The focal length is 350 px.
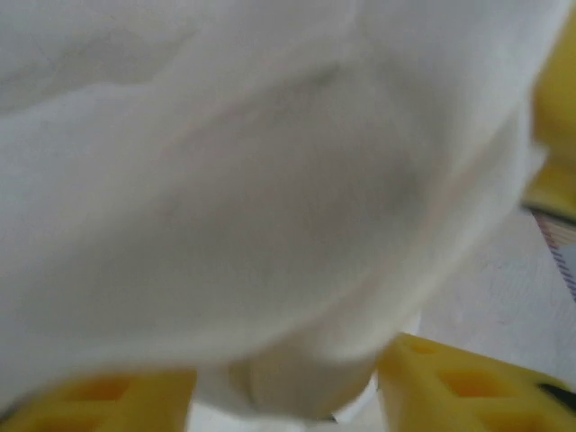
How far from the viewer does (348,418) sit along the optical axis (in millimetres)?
243

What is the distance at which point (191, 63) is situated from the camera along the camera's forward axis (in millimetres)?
284

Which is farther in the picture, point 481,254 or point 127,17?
point 481,254

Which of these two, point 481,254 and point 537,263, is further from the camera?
point 537,263

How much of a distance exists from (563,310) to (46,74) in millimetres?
654

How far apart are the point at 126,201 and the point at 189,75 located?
12.7cm

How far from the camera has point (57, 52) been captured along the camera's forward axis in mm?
226

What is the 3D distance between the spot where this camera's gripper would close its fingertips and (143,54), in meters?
0.255

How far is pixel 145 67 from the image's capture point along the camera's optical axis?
25.9cm

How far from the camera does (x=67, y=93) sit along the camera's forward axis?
0.723 ft

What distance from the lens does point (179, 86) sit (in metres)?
0.266

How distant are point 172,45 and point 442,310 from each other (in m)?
0.343

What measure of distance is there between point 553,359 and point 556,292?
117 mm

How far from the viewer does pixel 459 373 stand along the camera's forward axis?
0.071 metres

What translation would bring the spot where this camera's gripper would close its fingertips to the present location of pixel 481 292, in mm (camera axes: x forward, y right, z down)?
(303, 223, 50)

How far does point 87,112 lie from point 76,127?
0.013 m

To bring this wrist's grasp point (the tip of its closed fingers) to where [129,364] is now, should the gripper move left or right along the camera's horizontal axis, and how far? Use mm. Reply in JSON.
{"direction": "left", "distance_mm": 33}

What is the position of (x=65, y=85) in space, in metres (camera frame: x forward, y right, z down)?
(0.222, -0.138, -0.084)

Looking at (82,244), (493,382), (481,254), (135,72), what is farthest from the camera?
(481,254)

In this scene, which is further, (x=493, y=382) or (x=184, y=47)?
(x=184, y=47)

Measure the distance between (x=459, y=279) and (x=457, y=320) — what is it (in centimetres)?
4.9

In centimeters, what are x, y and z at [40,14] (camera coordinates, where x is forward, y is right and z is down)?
(23.0, -15.9, -13.3)

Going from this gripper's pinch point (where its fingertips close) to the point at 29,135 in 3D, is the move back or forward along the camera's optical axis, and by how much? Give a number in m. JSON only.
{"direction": "forward", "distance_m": 0.107}

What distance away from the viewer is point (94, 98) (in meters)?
0.229

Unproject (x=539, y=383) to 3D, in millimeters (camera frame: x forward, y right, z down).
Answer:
(64, 47, 31)

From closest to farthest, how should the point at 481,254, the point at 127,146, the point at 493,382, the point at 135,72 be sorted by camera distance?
the point at 493,382 → the point at 127,146 → the point at 135,72 → the point at 481,254

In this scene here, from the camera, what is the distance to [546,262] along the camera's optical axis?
1.725ft
